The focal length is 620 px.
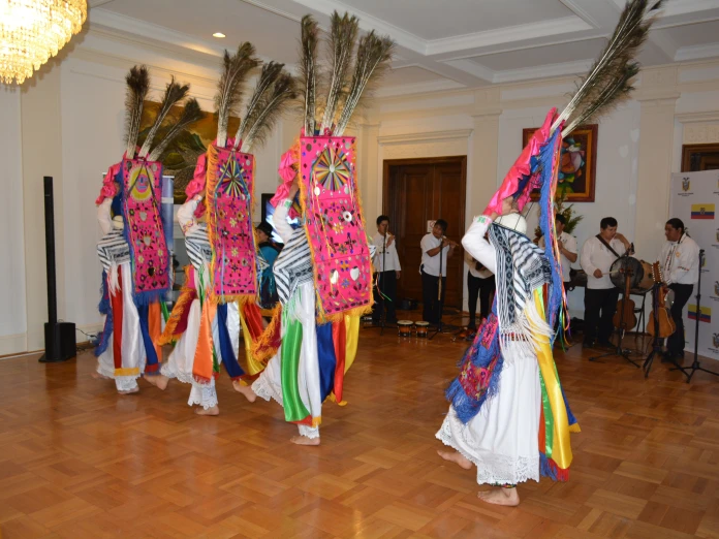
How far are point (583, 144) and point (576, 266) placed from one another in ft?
5.96

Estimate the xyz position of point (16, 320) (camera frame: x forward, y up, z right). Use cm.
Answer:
(639, -53, -354)

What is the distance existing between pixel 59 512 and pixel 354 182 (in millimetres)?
2481

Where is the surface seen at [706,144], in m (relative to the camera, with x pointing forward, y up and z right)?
(7.63, 1.57, 4.32)

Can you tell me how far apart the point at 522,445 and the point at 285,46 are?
6197 millimetres

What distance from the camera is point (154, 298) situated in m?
5.15

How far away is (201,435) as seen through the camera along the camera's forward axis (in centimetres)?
411

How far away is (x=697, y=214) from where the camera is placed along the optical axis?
6870 millimetres

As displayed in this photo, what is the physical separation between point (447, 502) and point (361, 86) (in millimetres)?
2535

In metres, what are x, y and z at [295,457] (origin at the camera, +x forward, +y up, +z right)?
(3.76, -1.15, -0.39)

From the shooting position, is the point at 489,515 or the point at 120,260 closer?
the point at 489,515

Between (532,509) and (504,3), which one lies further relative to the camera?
(504,3)

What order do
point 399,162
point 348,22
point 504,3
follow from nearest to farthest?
point 348,22
point 504,3
point 399,162

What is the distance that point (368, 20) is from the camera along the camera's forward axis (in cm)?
670

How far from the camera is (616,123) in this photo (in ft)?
27.1

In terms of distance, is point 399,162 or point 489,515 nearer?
point 489,515

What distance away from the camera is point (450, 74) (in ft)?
28.1

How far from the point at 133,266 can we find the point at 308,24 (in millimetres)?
2392

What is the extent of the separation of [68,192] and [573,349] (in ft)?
19.4

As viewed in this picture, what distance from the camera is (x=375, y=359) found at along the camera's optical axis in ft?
20.9

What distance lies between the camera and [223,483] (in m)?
3.36

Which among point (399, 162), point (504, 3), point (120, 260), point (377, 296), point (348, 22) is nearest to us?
point (348, 22)

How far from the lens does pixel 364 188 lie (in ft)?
35.0
